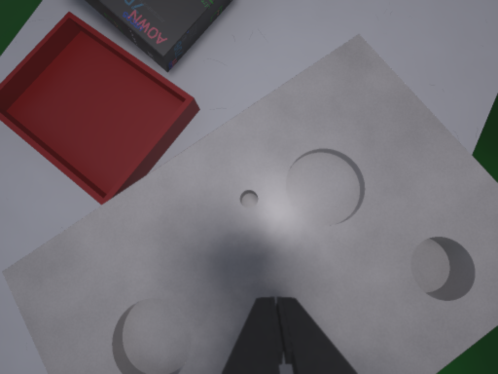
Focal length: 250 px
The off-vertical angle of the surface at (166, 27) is 70°.
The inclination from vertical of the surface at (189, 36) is 18°.
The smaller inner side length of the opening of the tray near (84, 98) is 3.0 inches.
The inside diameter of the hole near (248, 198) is 0.3 inches.
